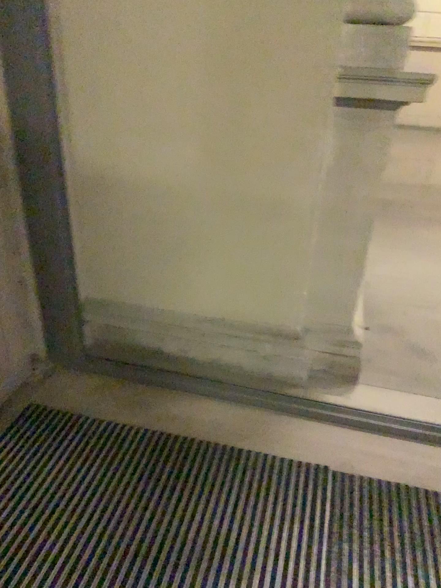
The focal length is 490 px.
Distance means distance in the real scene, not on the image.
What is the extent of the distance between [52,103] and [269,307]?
47.1 inches

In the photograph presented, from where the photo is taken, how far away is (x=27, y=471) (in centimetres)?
175

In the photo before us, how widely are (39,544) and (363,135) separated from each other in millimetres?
1788

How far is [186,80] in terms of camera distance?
1.83 metres

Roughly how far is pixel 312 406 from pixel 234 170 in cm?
105

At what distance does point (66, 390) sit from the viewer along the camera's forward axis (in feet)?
7.04

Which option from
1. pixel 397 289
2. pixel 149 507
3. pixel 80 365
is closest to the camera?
pixel 149 507

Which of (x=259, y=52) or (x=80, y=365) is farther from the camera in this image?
(x=80, y=365)

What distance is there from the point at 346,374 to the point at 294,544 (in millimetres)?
916

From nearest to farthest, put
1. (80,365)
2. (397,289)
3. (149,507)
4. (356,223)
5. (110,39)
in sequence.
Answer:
(149,507) → (110,39) → (356,223) → (80,365) → (397,289)

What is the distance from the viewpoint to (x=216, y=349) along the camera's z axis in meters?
2.30

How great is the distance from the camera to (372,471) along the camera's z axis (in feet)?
5.93

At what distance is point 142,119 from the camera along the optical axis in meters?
1.94

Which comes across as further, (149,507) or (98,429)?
(98,429)

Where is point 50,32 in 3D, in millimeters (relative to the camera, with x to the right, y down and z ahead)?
(-611, -923, 1758)

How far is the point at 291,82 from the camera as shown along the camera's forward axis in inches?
68.6

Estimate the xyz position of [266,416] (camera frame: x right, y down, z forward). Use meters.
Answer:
(0.20, 0.54, 2.05)

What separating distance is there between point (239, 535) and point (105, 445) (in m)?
0.62

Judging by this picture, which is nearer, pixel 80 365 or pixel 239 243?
pixel 239 243

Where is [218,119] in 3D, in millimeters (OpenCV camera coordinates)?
(-5, -643, 1862)

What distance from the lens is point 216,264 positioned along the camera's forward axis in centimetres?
216

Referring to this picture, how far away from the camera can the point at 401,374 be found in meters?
2.35

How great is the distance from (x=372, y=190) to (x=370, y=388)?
913 mm
